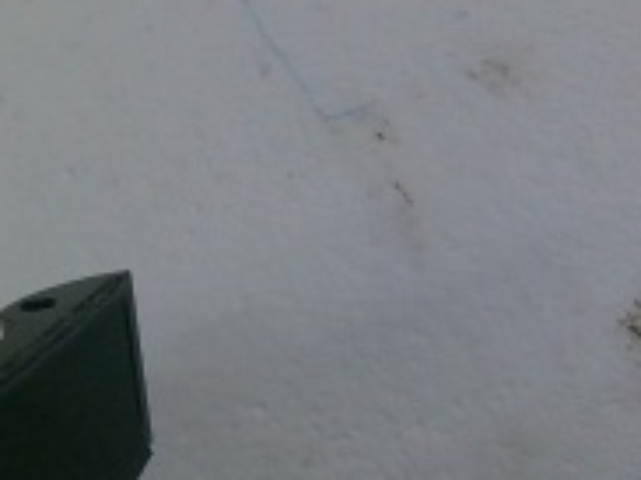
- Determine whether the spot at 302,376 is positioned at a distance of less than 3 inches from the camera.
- No.
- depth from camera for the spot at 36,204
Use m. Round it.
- I'd say 0.17 meters.
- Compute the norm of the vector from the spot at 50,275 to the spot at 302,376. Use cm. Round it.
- I get 5 centimeters.
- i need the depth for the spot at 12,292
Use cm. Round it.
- Maybe 16 centimeters.
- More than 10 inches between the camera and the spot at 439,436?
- No.
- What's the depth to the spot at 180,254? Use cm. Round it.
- Roughly 16 centimeters from the viewpoint.
